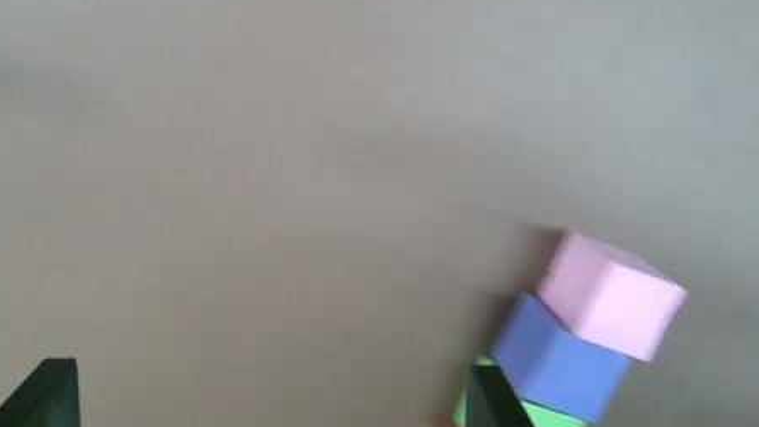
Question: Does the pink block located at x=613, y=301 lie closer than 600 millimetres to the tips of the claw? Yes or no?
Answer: yes

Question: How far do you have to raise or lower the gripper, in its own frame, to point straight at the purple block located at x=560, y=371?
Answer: 12.1 centimetres down

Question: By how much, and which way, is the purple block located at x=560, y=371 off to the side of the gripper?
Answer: 18.3 centimetres to the right

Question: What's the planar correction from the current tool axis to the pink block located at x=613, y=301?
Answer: 21.3 centimetres to the right, 6.7 centimetres down

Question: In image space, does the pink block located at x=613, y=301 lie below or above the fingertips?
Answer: above

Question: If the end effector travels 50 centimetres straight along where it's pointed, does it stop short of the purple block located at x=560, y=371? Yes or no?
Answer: no

